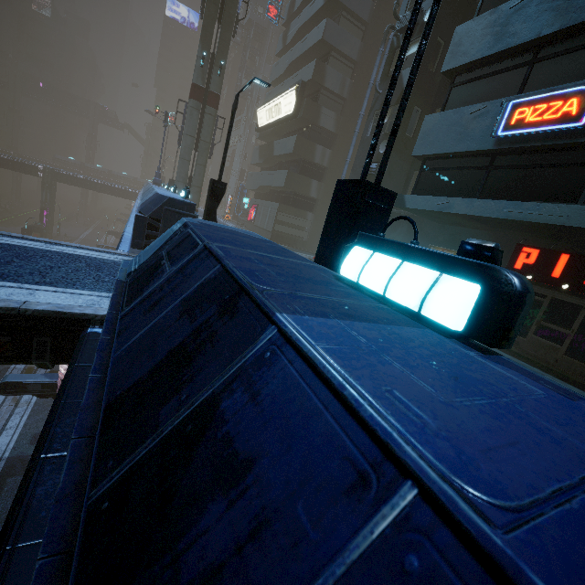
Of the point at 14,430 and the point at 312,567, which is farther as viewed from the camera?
the point at 14,430

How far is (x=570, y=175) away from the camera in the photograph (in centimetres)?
750

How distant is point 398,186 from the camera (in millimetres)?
15609

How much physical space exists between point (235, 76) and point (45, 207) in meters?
43.5

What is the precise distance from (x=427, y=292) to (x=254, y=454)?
132cm

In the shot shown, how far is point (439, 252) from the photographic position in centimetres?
169

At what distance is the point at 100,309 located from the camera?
5082 millimetres

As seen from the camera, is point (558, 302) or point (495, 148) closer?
point (495, 148)

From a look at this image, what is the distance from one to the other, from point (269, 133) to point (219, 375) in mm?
35718

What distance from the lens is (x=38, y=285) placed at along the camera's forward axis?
211 inches

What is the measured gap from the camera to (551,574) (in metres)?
0.40

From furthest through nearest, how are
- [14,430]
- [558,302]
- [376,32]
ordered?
[376,32] → [14,430] → [558,302]

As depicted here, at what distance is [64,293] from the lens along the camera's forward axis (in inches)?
210

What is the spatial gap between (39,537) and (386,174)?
16.5 m

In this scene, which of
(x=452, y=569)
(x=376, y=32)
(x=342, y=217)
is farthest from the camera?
(x=376, y=32)

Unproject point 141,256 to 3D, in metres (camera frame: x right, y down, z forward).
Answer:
(-1.90, -0.45, 3.67)

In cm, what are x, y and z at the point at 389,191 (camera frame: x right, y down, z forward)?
(120, -125, 362)

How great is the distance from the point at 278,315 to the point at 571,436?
95 cm

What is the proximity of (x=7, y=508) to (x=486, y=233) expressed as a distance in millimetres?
22740

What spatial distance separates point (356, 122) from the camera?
27.7 metres

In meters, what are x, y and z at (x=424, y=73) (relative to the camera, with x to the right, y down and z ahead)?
(6.35, -10.52, 14.06)

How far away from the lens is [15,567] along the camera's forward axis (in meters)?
1.86

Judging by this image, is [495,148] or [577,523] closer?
[577,523]
